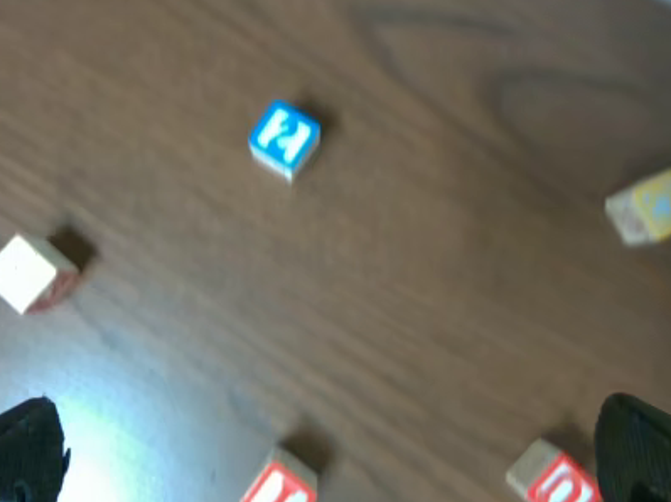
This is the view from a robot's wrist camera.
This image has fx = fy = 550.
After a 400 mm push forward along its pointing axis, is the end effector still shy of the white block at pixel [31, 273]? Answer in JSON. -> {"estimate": false}
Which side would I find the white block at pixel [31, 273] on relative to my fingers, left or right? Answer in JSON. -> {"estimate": "left"}
